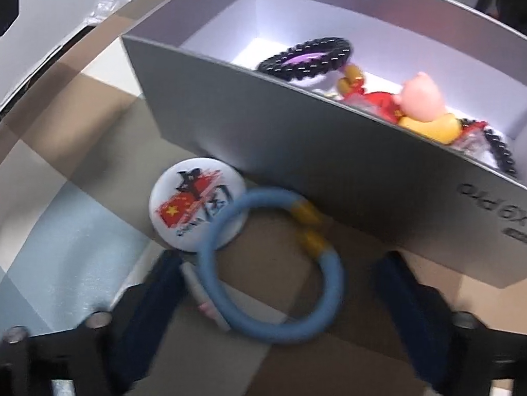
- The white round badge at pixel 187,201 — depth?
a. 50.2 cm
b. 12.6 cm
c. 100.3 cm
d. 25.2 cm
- b.
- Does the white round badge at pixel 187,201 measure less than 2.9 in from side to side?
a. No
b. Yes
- b.
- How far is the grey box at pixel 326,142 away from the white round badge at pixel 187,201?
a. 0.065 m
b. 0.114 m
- a.
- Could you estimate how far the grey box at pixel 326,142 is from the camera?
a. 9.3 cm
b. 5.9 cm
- a.
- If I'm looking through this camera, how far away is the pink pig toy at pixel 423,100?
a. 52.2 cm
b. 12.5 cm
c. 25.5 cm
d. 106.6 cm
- b.
